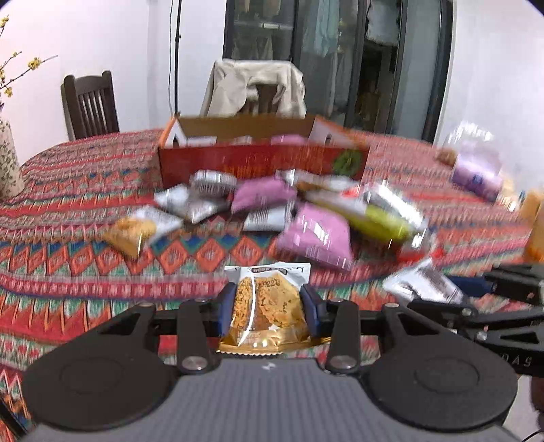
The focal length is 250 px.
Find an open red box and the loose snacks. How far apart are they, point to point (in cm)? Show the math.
Open red box: pixel (261, 163), depth ≈ 35.3 cm
Loose snacks: pixel (312, 234), depth ≈ 24.1 cm
Offset across the image ≈ 11.1 cm
Depth offset = 35.3 - 24.1 = 11.2 cm
Total distance = sqrt(offset across the image^2 + depth offset^2) = sqrt(11.1^2 + 11.2^2) = 15.8 cm
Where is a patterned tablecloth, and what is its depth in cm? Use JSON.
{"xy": [68, 210], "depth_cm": 28.3}
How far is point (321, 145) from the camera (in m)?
0.358
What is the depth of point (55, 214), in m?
0.272
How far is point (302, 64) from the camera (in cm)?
216.7
